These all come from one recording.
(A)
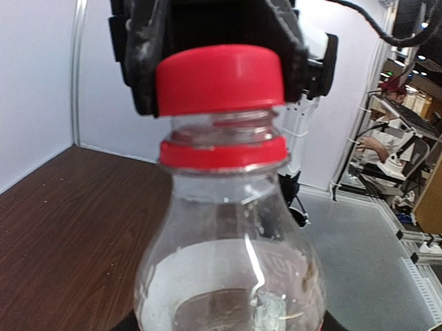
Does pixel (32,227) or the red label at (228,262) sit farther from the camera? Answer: It would be pixel (32,227).
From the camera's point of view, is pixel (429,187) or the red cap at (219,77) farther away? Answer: Probably pixel (429,187).
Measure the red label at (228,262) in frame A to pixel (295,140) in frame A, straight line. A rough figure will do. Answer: Straight line: 43 centimeters.
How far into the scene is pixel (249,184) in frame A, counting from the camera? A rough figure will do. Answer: Estimated at 6 centimeters.
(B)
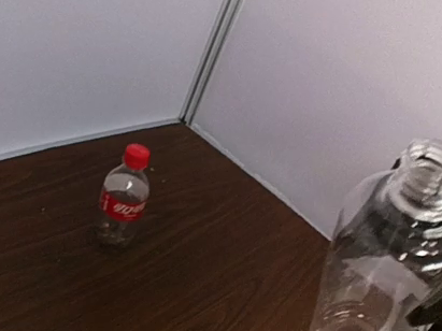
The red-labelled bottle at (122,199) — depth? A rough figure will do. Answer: Looks like 44 centimeters.
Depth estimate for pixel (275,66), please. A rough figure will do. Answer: Its depth is about 80 centimeters.
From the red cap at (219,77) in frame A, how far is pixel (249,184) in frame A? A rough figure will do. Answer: My estimate is 3 centimeters.
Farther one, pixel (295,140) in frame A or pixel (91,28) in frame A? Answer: It would be pixel (91,28) in frame A.
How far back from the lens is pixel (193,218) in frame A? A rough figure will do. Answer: I'd estimate 7 centimeters.
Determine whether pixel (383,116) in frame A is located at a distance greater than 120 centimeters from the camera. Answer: no
